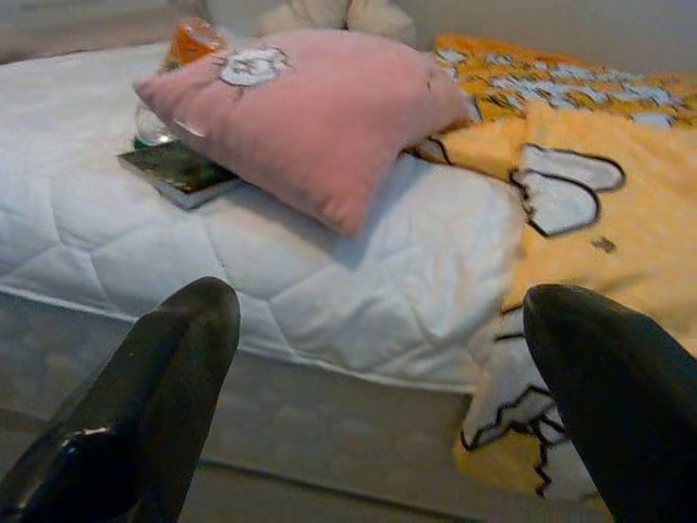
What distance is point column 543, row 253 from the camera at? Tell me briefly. Roughly 39.4 centimeters from the viewpoint.
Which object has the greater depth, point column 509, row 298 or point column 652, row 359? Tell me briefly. The farther one is point column 509, row 298.
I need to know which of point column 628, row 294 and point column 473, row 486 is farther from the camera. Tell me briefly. That's point column 473, row 486.
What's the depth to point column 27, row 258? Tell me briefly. 44.5 centimeters, roughly.
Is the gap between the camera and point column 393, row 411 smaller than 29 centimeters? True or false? false
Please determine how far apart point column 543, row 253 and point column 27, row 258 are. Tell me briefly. Just about 49.6 centimeters.
